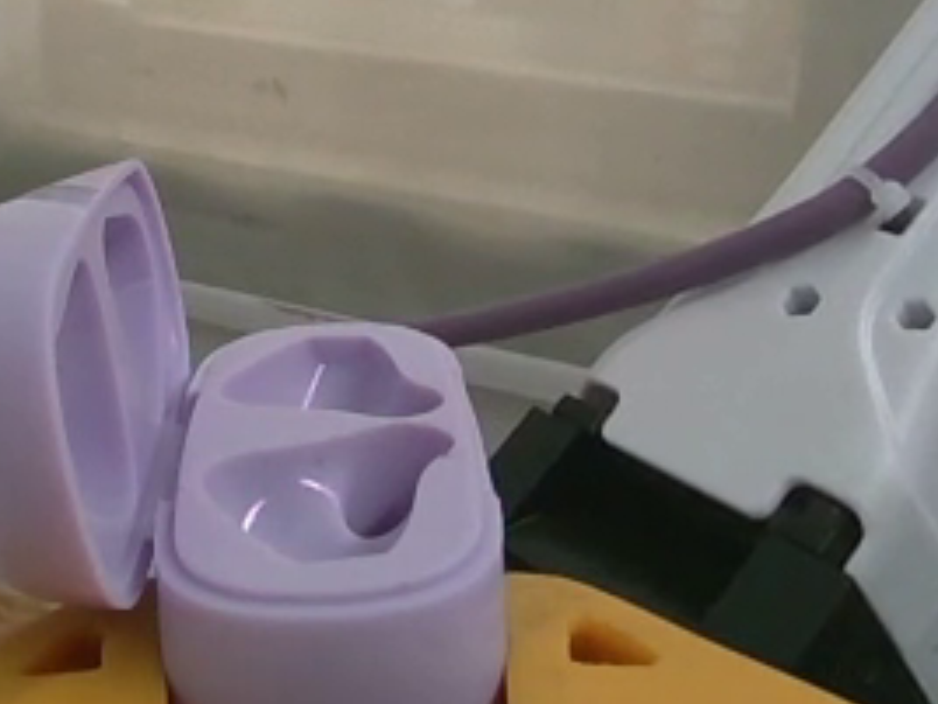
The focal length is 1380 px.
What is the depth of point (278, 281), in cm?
98.6
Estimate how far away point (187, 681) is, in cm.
7.6
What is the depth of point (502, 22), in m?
0.886
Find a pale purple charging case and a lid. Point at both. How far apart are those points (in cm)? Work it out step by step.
Pale purple charging case: at (302, 481), depth ~ 8.2 cm
Lid: at (22, 366), depth ~ 7.6 cm
Offset across the image ~ 1.7 cm
Depth offset = 8.2 - 7.6 = 0.6 cm
Straight-line distance = sqrt(offset across the image**2 + depth offset**2) = sqrt(1.7**2 + 0.6**2) = 1.8 cm
